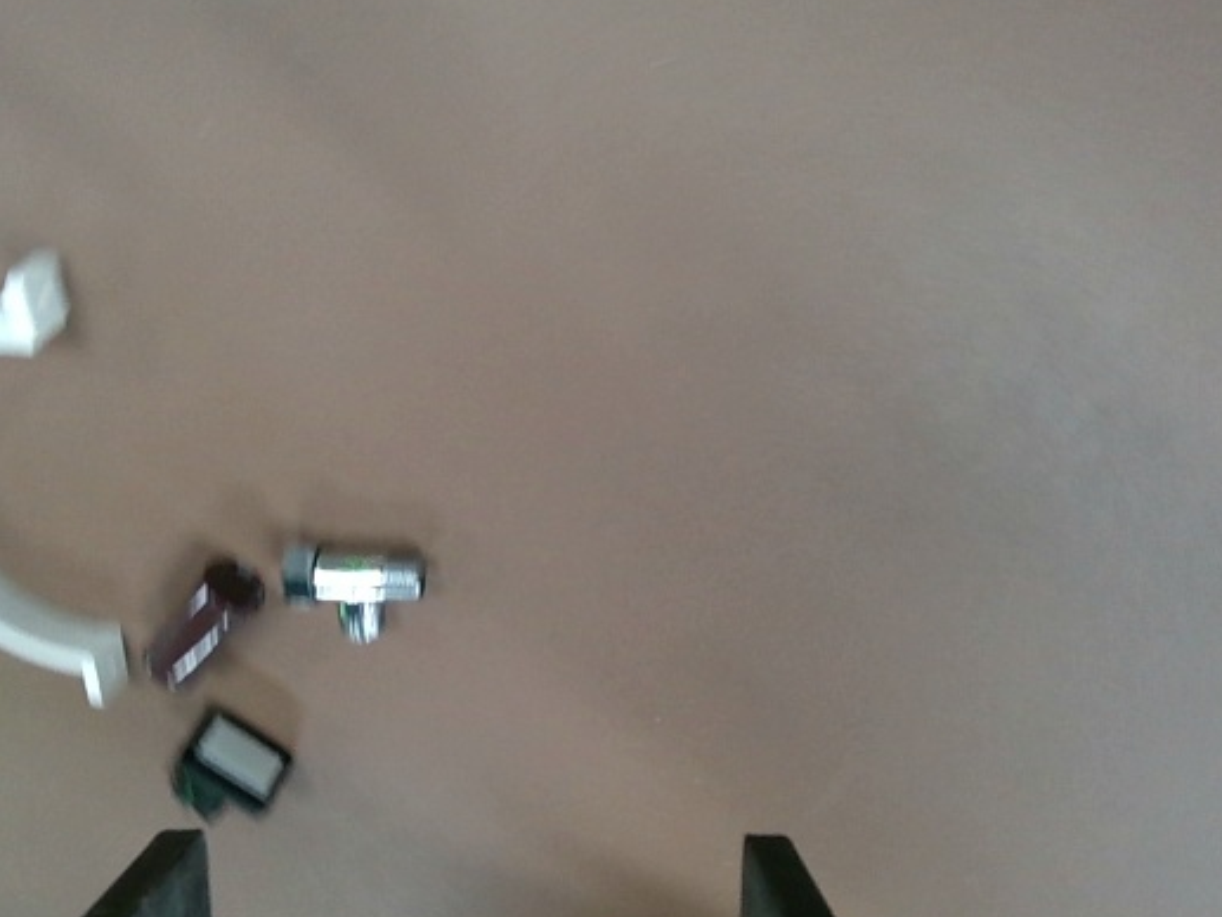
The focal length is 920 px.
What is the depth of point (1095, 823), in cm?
41.8
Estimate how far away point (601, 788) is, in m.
0.443
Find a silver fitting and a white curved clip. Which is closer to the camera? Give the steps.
Silver fitting: at (360, 582), depth ≈ 37.6 cm
White curved clip: at (13, 322), depth ≈ 33.3 cm
Compare the depths: 33.3 < 37.6
Answer: white curved clip
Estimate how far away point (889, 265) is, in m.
0.304
